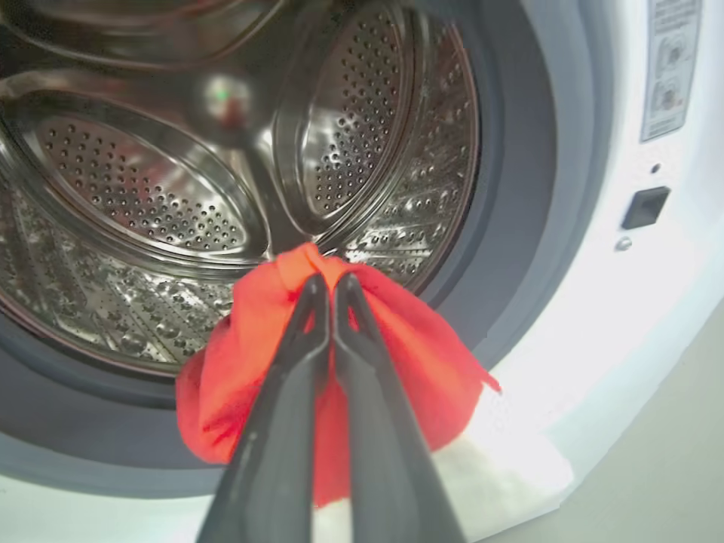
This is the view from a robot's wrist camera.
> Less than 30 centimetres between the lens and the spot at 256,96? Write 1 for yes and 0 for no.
0
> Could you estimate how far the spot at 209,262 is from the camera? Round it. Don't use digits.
fifty-eight centimetres
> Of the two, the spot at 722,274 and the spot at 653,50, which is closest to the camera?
the spot at 653,50
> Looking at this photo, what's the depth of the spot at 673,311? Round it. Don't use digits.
twenty-four centimetres
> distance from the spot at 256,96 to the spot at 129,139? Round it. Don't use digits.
seventeen centimetres
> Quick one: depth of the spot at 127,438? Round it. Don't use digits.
twenty-one centimetres
